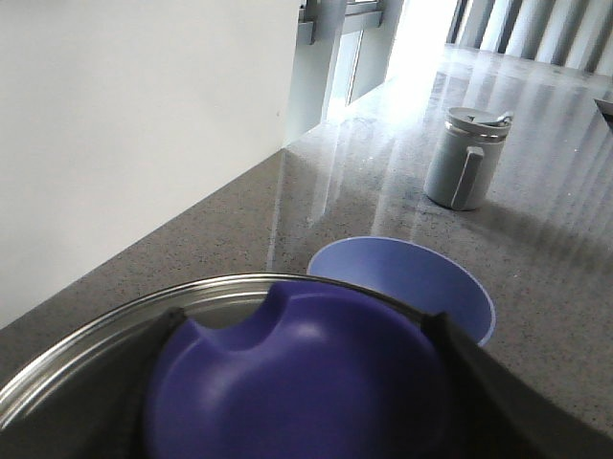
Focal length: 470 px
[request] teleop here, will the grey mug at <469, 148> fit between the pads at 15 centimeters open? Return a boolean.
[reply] True
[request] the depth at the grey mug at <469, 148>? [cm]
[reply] Approx. 60.0 centimeters.
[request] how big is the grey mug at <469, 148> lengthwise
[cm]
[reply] Approx. 13.8 centimeters.
